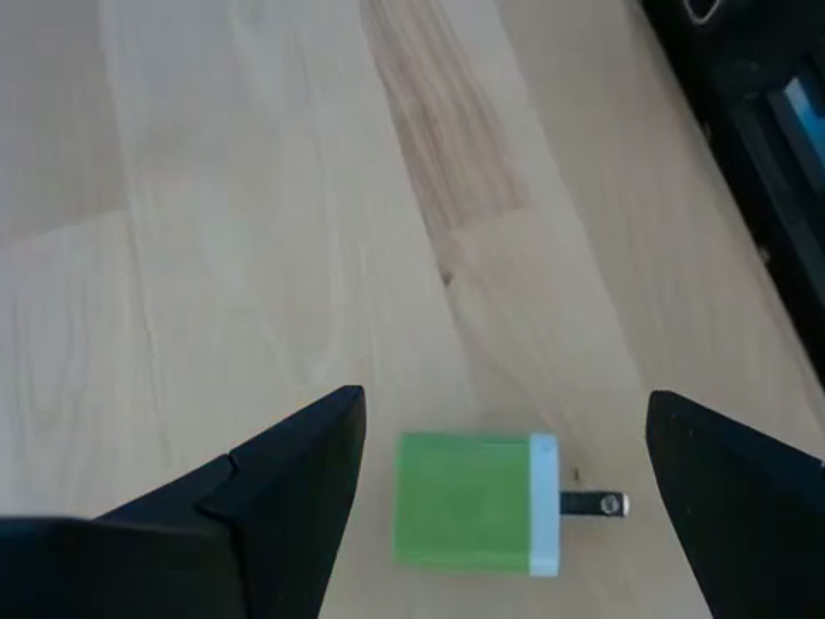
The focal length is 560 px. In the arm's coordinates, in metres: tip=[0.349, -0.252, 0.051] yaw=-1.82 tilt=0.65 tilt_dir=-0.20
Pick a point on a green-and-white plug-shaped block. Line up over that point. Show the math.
Green-and-white plug-shaped block: at (475, 501)
Where the gripper would land: (497, 432)
Gap right in the image ≈ -0.006 m
Gap up in the image ≈ -0.017 m
Image right, in the arm's axes = (cos(yaw), sin(yaw)) = (cos(-1.82), sin(-1.82)) = (-0.247, -0.969)
Image up, in the arm's axes = (-sin(yaw), cos(yaw)) = (0.969, -0.247)
Move = gap right × image right + gap up × image up = -0.006 × (-0.247, -0.969) + (-0.017) × (0.969, -0.247) = (-0.015, 0.010) m
Goal = tip + move = (0.349, -0.252) + (-0.015, 0.010) = (0.334, -0.242) m
Length of the move = √((-0.015)² + 0.010²) = 0.018 m
Lined up to begin with (within 0.02 m)? 0.018 < 0.02, so yes
